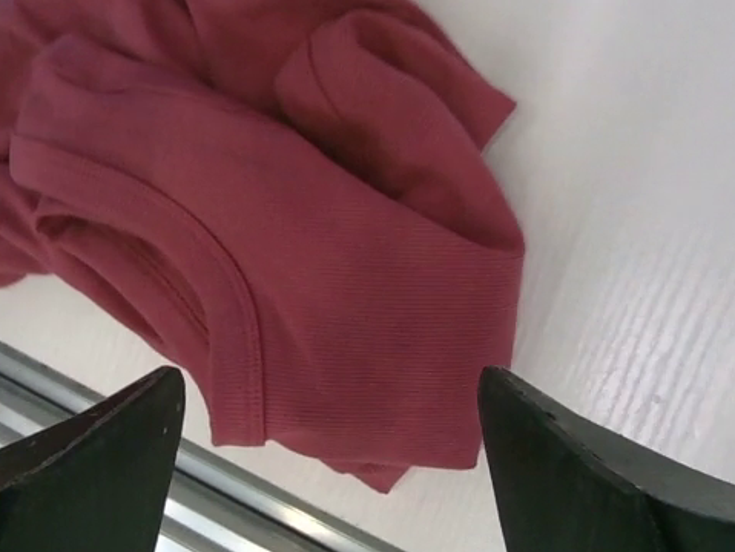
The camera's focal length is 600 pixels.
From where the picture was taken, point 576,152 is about 233 millimeters away.
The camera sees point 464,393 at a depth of 221 millimeters.
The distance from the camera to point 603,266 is 232 millimeters.
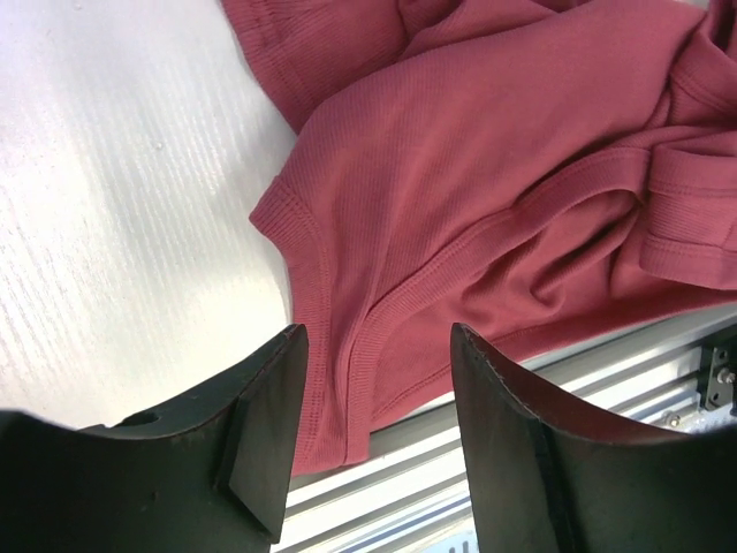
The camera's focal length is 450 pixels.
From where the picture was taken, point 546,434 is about 63 millimeters away.
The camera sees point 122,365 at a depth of 200 millimeters.
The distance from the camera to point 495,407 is 90 millimeters.
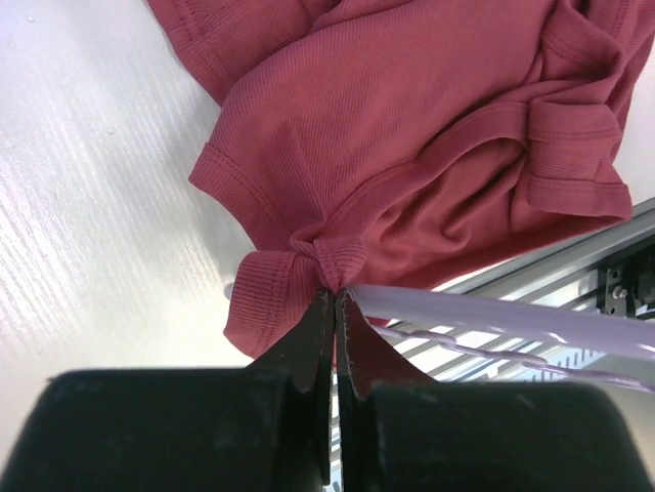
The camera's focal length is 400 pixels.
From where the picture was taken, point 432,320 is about 145 millimeters away.
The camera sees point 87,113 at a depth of 184 millimeters.
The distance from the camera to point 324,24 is 182 millimeters.
